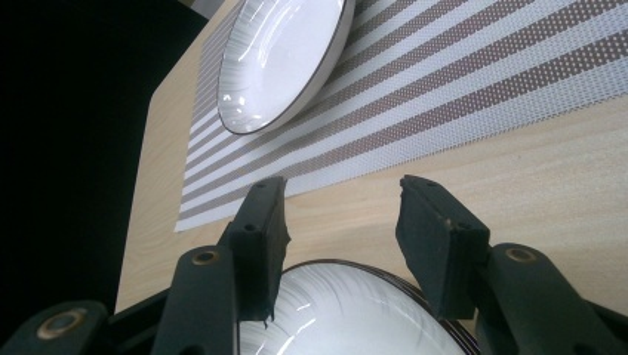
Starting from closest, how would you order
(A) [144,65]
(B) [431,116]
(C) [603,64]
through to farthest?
(C) [603,64] < (B) [431,116] < (A) [144,65]

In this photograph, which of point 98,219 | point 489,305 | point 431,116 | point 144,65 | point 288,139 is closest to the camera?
point 489,305

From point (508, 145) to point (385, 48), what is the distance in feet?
0.36

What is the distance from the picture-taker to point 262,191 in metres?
0.09

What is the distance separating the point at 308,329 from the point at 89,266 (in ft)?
4.21

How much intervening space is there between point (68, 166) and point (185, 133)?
101.0cm

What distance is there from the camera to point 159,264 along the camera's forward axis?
44.1 cm

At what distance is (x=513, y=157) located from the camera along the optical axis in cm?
14.7

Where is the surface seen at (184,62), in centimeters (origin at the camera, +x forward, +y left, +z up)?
(55.1, 22.2, 19.7)

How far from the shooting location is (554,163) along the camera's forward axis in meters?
0.14

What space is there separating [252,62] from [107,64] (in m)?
1.23

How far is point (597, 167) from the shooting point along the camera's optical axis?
12.4cm

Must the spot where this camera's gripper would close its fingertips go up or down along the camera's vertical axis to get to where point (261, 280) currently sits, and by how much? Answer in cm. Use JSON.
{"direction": "down", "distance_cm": 1.8}

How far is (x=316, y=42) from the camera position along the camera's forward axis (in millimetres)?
277

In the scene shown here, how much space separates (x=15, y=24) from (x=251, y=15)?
126.0cm

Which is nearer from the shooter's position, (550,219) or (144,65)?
(550,219)

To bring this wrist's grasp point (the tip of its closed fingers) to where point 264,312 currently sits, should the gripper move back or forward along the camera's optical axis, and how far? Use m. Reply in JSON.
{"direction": "back", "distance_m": 0.034}

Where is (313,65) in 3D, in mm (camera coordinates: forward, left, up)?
(274, 0, 95)

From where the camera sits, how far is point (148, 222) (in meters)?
0.51

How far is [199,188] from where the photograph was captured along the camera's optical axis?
0.39m

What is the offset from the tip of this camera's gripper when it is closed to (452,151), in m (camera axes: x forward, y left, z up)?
(0.056, -0.064, 0.020)

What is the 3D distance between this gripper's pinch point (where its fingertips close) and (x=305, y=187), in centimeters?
13.6

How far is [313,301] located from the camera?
183 millimetres

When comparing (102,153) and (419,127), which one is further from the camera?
(102,153)

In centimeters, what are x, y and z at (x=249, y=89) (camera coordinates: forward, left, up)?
(32.5, 6.4, 8.9)

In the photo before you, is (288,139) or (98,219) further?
(98,219)

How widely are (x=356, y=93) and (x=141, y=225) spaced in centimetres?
46.2
